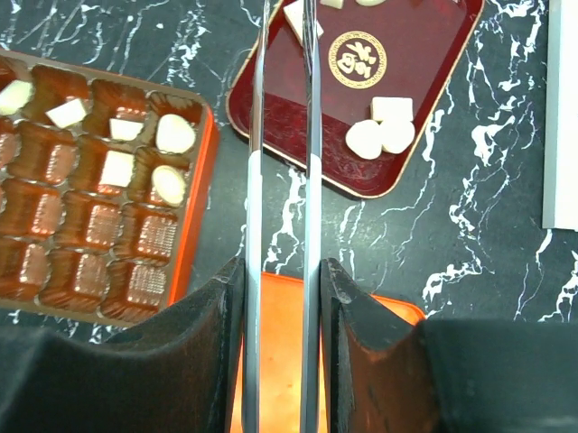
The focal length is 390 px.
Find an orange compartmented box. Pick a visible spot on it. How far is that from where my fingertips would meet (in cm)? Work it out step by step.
Where the fingertips would meet: at (282, 266), depth ~ 14.9 cm
Orange compartmented box: at (32, 200), depth ~ 31.2 cm
Forward = object depth - fingertip depth = 31.2 - 14.9 = 16.3 cm
Right of the fingertips ~ -21.0 cm
Down from the fingertips ~ -3.3 cm
Straight-line distance = sqrt(forward**2 + right**2 + down**2) = sqrt(16.3**2 + (-21.0)**2 + (-3.3)**2) = 26.8 cm
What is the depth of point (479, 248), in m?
0.376
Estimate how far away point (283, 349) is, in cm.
35.0
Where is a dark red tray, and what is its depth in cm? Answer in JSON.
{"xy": [421, 29], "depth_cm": 37.6}
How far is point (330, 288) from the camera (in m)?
0.109
